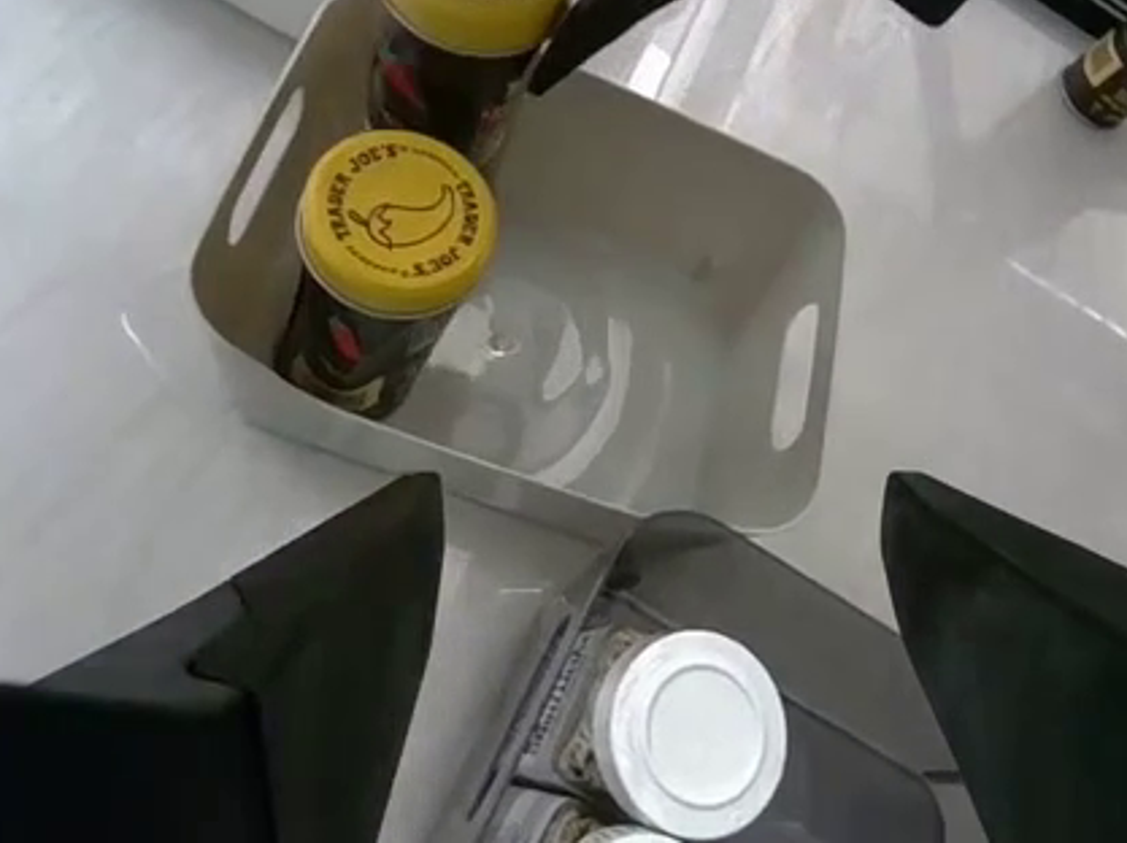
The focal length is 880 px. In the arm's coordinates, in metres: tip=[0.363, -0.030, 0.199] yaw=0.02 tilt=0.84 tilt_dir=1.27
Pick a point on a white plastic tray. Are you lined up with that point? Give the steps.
White plastic tray: at (722, 276)
Going straight down, the gripper lands at: (417, 671)
Gap right in the picture ≈ 0.110 m
Gap up in the picture ≈ 0.159 m
Picture right, in the arm's axes = (cos(yaw), sin(yaw)) = (cos(0.02), sin(0.02)) = (1.000, 0.020)
Picture up, in the arm's axes = (-sin(yaw), cos(yaw)) = (-0.020, 1.000)
Move = gap right × picture right + gap up × picture up = 0.110 × (1.000, 0.020) + 0.159 × (-0.020, 1.000) = (0.107, 0.161) m
Target = tip + move = (0.363, -0.030) + (0.107, 0.161) = (0.470, 0.131) m
Distance to move = √(0.107² + 0.161²) = 0.193 m
Lined up (within 0.02 m)? 0.193 ≥ 0.02, so no
